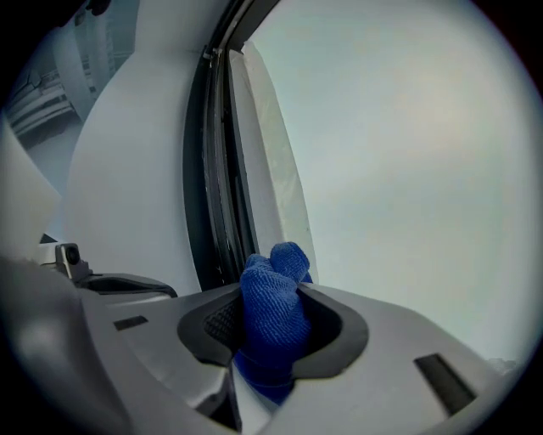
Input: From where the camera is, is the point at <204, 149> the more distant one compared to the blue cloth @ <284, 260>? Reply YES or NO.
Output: YES
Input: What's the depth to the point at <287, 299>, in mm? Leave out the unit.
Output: 75
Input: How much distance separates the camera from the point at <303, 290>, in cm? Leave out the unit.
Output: 8.3
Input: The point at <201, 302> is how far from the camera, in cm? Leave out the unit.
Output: 6.1
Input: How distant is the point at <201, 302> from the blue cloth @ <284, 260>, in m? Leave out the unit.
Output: 0.066
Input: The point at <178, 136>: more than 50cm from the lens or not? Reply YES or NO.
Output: NO
